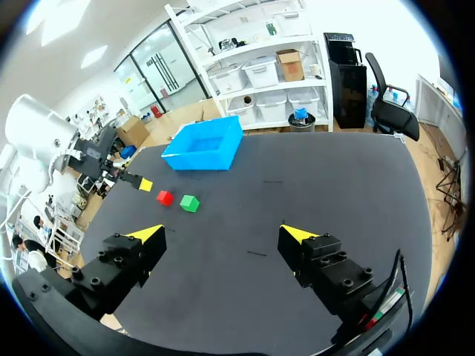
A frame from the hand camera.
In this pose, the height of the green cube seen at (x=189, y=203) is 28 mm.
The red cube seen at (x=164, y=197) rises 27 mm from the table.
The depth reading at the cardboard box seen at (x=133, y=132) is 2899 mm.
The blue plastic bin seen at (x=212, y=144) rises 73 mm from the table.
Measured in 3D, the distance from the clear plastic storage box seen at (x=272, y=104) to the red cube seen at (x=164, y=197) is 1333 mm.
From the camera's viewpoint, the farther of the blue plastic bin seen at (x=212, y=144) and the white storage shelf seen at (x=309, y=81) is the white storage shelf.
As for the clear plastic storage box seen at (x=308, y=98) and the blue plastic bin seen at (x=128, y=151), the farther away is the blue plastic bin.
